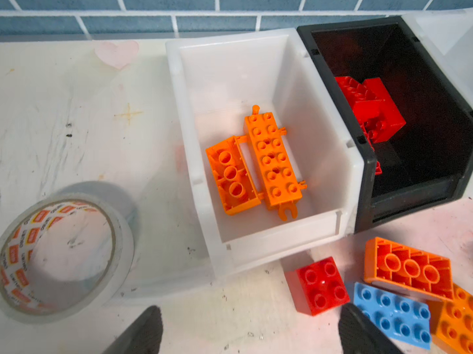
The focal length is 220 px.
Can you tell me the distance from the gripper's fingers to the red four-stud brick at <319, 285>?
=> 9 cm.
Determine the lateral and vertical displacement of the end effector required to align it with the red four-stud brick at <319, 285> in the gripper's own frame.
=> 5 cm right, 5 cm down.
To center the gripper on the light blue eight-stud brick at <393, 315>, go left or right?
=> Right.
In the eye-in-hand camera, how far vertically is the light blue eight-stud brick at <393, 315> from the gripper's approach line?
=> 8 cm down.
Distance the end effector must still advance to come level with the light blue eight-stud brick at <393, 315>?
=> 5 cm.
